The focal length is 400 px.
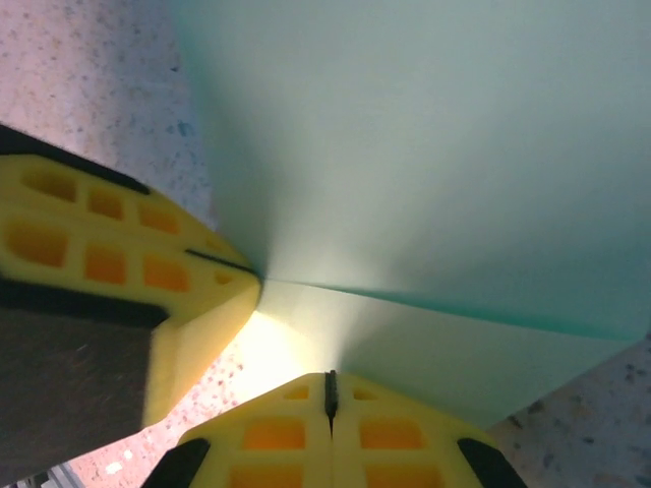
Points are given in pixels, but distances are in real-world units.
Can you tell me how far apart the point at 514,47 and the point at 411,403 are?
6.3 cm

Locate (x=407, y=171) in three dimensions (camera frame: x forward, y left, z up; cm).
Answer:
(7.6, -1.5, 1.5)

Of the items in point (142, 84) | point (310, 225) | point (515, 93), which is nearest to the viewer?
point (515, 93)

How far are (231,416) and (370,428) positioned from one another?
2.5 centimetres

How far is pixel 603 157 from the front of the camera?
0.188 ft

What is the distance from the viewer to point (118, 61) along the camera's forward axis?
127 millimetres

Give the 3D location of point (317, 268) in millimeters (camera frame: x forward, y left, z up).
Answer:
(95, 2, -5)

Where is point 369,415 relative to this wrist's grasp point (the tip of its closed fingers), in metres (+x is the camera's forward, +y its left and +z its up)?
(-0.023, -0.006, 0.005)

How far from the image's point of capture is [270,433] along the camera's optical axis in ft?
0.232

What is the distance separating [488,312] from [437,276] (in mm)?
11

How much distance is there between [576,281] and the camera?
0.063m

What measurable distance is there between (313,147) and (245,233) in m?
0.033

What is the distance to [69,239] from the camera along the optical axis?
72 millimetres

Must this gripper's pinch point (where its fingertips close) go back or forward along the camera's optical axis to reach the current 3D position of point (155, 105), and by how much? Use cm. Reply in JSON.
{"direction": "forward", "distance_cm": 2.7}

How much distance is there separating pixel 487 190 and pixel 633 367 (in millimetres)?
35

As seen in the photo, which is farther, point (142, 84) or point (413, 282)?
point (142, 84)

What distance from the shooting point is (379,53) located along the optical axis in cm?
7.4

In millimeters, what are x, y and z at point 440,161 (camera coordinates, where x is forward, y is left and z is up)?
(72, -21, 16)

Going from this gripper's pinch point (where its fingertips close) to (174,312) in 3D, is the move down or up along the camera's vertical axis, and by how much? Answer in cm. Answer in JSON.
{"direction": "up", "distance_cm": 2.2}

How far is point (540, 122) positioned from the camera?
0.201 ft

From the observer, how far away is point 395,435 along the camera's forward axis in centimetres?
7.1

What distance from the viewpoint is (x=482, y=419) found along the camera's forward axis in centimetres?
7.8

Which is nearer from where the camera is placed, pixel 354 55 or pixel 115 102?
pixel 354 55

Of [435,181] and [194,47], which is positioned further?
[194,47]

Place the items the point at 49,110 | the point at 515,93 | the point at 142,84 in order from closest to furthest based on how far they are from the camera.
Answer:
1. the point at 515,93
2. the point at 142,84
3. the point at 49,110

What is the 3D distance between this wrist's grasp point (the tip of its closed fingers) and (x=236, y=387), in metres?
0.048

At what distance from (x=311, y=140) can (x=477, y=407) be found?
6.5 centimetres
